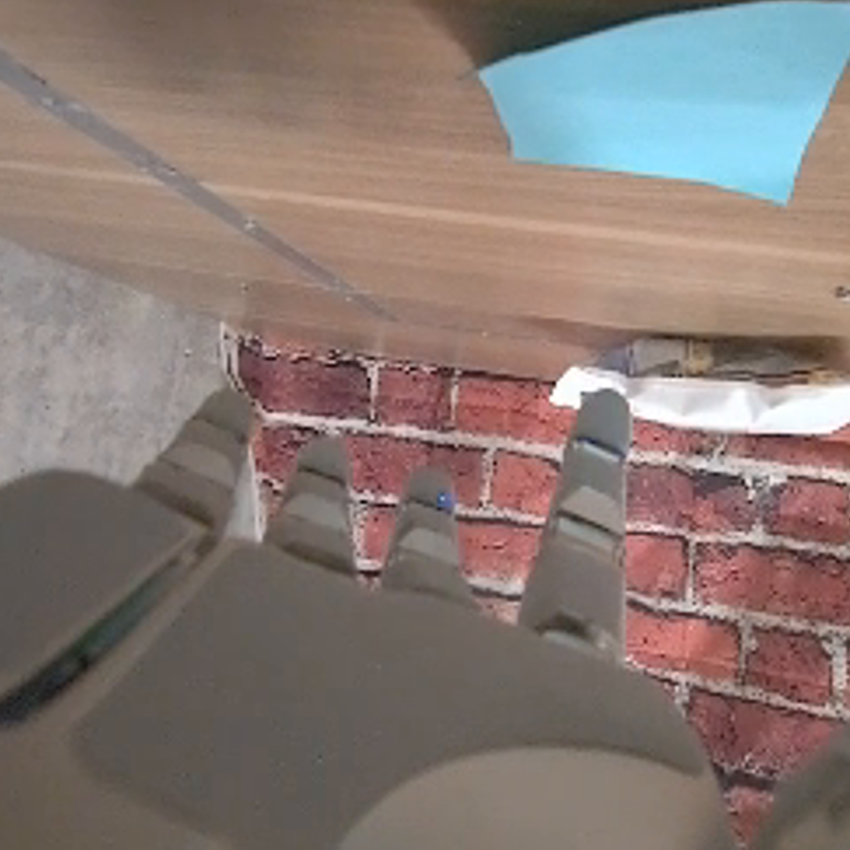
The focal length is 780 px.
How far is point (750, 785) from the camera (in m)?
0.740
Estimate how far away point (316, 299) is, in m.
0.528
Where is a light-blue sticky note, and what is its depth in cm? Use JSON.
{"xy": [683, 96], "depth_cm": 16.2}
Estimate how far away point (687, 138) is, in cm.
18.2
